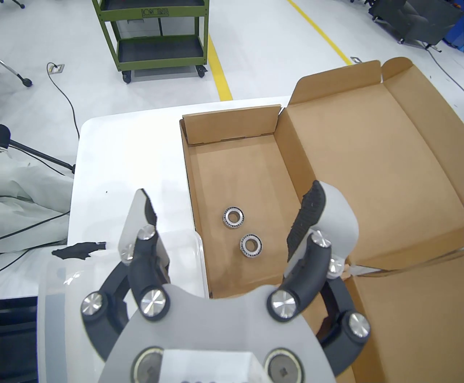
1. If you widened the canvas to add room next to the small bearing at (x=250, y=237) on the side away from the green cart at (x=147, y=52), which edge would you extend, right or left? Return JSON.
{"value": "right"}
2. Suppose the small bearing at (x=250, y=237) gets packed so it sits right over the green cart at (x=147, y=52). In the photo, does the small bearing at (x=250, y=237) move right or left? Return JSON.
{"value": "left"}
3. If a portrait-mode effect kept the foreground crisp and blurred the background, which of the small bearing at (x=250, y=237) or the green cart at (x=147, y=52) would end up sharper? Return JSON.
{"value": "the small bearing"}
